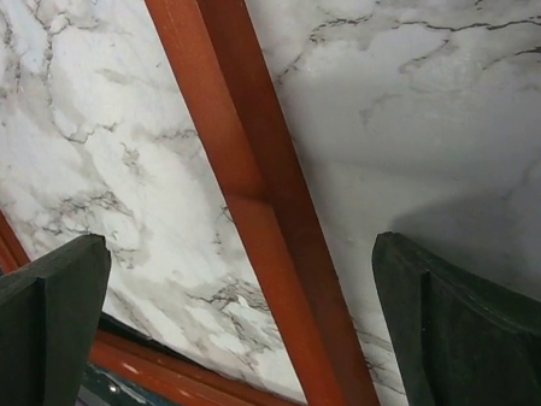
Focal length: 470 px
Distance of the point at x=469, y=62 from camera < 50 millimetres? (Y/N)
Answer:
N
Distance of the point at x=315, y=377 from camera < 80 millimetres? (Y/N)
Answer:
N
Distance of the point at x=528, y=329 from camera < 40 millimetres? (Y/N)
Answer:
N
Distance of the point at x=260, y=78 from camera < 300 millimetres? (Y/N)
Answer:
Y
